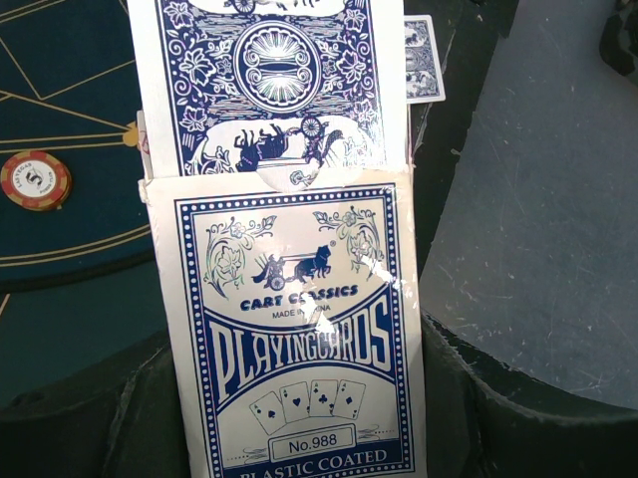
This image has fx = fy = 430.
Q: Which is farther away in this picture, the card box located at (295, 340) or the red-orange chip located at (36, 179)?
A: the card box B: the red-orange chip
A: B
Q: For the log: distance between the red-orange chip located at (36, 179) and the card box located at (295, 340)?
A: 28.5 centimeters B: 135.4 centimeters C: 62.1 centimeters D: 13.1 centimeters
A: A
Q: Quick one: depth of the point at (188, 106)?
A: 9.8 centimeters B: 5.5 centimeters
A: A
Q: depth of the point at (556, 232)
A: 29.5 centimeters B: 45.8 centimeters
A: B
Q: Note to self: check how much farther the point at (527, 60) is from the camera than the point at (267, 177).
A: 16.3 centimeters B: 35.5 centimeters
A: B
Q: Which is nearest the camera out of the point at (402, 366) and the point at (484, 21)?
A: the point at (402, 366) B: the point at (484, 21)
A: A
